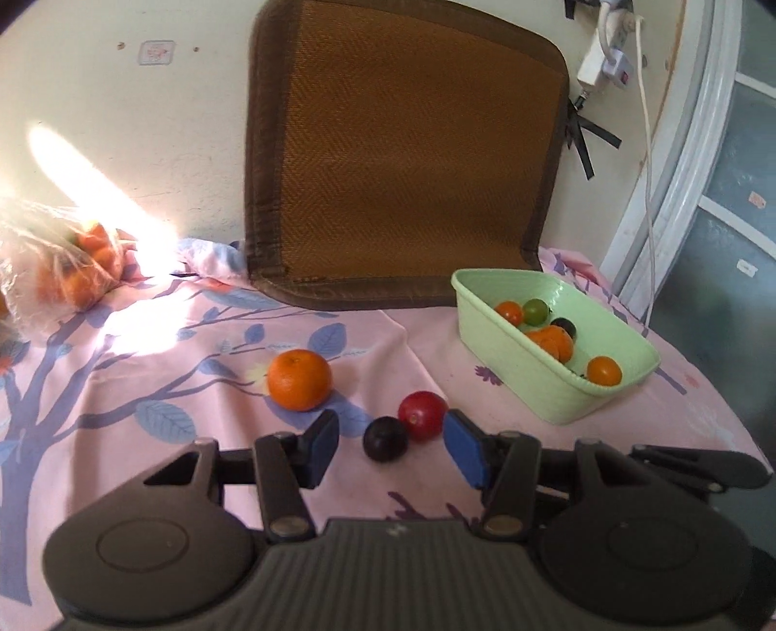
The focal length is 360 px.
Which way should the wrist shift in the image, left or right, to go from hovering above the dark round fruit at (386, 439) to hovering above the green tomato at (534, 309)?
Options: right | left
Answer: right
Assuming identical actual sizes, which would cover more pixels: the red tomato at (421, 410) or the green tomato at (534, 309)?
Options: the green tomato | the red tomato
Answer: the red tomato
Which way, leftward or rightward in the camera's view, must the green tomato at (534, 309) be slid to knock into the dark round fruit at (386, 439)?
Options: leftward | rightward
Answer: leftward
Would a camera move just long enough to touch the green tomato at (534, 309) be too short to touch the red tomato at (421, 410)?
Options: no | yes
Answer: no
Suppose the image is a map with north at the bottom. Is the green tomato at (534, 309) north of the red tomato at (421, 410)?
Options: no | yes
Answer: no
